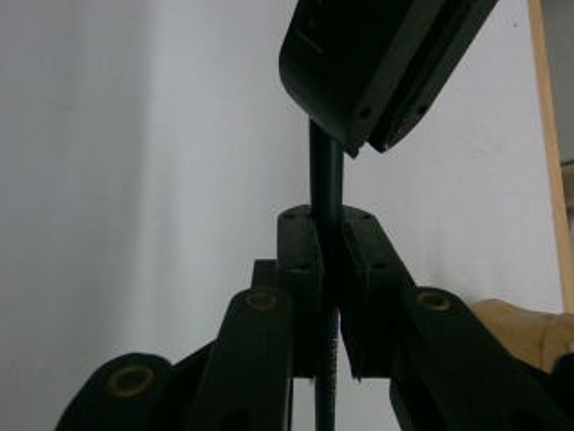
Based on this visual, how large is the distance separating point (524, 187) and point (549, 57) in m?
1.31

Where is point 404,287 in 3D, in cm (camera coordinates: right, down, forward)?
(2.3, 1.4, 7.5)

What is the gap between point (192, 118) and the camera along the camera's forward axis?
182 millimetres

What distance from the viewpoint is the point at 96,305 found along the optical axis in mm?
147

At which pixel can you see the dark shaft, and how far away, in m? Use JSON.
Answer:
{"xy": [325, 180], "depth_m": 0.089}

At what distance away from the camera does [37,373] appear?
0.437ft

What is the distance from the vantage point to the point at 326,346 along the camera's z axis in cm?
9.6

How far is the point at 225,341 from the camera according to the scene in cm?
6.1

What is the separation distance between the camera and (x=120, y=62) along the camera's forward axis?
167mm

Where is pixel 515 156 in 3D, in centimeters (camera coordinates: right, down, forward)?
(21.3, -5.5, 36.3)

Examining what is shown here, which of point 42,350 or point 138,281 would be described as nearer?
point 42,350

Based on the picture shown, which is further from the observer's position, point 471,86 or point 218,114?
point 471,86

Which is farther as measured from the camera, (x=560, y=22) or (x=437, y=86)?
(x=560, y=22)

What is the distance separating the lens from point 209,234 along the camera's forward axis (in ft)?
0.58

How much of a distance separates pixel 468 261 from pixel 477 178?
0.07 m

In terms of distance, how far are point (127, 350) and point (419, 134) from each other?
0.760ft

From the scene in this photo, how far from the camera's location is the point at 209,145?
0.604 ft

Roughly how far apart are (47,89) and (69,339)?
93mm
